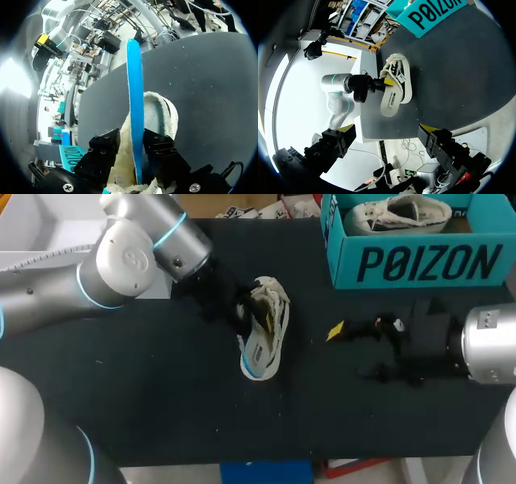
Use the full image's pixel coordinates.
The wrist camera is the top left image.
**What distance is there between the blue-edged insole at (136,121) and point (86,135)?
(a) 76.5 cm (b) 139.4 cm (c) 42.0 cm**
(c) 42.0 cm

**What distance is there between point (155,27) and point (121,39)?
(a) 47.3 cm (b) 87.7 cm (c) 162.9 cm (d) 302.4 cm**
(c) 162.9 cm

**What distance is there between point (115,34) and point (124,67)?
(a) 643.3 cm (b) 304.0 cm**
(b) 304.0 cm

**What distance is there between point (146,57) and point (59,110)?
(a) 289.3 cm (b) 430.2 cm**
(a) 289.3 cm

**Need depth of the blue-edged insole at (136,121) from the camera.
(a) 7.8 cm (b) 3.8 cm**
(a) 7.8 cm

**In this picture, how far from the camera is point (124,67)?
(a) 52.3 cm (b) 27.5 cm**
(b) 27.5 cm

